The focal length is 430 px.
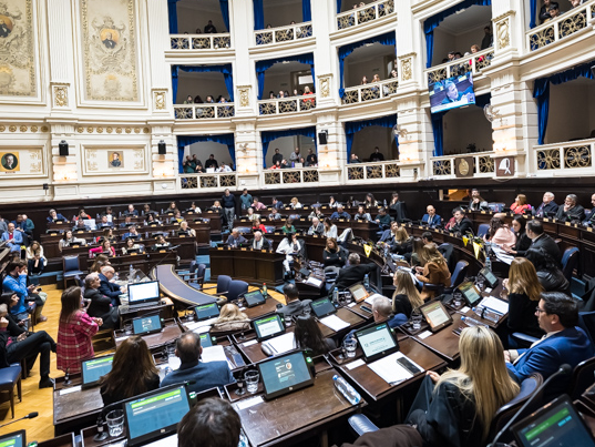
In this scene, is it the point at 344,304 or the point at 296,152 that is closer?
the point at 344,304

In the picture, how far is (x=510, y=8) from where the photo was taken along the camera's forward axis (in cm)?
1088

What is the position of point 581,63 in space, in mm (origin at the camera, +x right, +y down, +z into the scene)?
(6311, -3563, 9301)

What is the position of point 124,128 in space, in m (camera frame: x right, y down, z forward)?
(-7.23, -4.02, 17.90)

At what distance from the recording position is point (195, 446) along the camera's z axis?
6.25 feet

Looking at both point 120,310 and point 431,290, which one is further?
point 120,310

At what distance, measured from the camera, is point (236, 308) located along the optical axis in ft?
16.8

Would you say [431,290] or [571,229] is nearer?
[431,290]

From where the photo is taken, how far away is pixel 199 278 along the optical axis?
9.22 metres

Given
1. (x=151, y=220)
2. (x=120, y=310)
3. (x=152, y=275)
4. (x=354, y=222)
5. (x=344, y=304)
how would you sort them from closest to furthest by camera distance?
(x=344, y=304), (x=120, y=310), (x=152, y=275), (x=354, y=222), (x=151, y=220)

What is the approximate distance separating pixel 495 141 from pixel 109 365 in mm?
11007

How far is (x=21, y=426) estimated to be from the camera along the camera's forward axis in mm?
4744

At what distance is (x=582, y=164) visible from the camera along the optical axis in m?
9.30

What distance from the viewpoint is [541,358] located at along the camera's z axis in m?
2.87

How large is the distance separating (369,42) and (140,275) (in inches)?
491

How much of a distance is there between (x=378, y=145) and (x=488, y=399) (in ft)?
59.0

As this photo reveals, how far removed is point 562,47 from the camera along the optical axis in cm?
942

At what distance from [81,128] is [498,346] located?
713 inches

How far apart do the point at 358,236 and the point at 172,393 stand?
9532 mm

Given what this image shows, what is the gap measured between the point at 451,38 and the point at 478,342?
56.3 feet

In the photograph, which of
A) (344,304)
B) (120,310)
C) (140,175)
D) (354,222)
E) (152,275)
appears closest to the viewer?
(344,304)

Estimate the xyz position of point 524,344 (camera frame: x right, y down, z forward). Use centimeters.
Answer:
(210, 111, 406)

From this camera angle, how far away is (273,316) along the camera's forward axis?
4577mm
